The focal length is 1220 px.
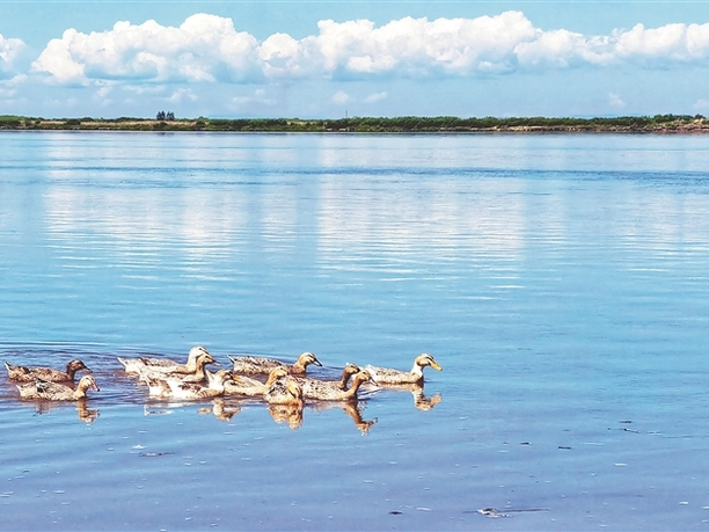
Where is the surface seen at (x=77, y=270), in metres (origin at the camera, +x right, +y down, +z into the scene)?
(-6.07, 0.10, 26.68)

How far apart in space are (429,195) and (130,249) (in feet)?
73.1

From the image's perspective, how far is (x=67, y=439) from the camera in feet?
43.6

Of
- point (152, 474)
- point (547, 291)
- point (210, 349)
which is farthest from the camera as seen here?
point (547, 291)

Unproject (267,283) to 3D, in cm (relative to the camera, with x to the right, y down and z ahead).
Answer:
(-179, 36, 2498)

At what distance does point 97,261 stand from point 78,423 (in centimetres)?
1456

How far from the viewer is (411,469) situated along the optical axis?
12221 millimetres

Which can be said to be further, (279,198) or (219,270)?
(279,198)

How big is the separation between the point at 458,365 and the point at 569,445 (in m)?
4.28

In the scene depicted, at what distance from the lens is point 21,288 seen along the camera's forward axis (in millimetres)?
24308

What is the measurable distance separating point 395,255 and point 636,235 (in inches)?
356

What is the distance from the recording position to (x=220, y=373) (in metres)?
15.5

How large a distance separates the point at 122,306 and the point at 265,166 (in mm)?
58144

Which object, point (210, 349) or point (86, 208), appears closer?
point (210, 349)

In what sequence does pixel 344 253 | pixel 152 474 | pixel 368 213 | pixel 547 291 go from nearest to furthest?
pixel 152 474 → pixel 547 291 → pixel 344 253 → pixel 368 213

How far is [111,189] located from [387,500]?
4486 cm

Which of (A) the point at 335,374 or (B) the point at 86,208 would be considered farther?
(B) the point at 86,208

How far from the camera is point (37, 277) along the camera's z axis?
25.8 meters

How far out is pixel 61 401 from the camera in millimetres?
15111

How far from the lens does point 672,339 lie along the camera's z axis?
19454 mm

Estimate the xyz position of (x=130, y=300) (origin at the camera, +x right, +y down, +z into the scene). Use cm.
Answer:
(-416, 65, 2264)

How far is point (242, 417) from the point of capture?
47.8 ft

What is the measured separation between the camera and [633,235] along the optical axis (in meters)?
35.3
